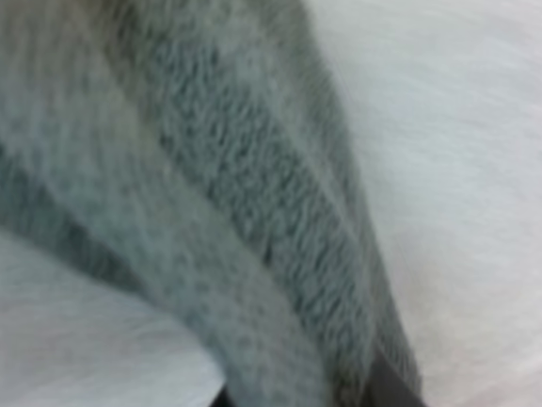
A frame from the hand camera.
- Could you check which is nearer to the camera, the point @ (482, 125) or the towel @ (256, 219)? Format: JSON
- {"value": "towel"}
- What's the depth to point (152, 146) in cm? Round it. Format: JSON
- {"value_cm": 12}
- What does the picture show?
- A blurry close-up of a grey-green, fuzzy towel gathered into folds over a whitish surface, with small dark shapes at the bottom edge.
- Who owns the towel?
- The photo can't show who owns it.
- Quick check: how far is point (530, 94) from the towel @ (256, 219) in cm? Round it. Format: JSON
- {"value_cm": 19}
- closer to camera: point (454, 228) or point (302, 137)? Format: JSON
- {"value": "point (302, 137)"}
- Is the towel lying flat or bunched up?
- Bunched up, with folds
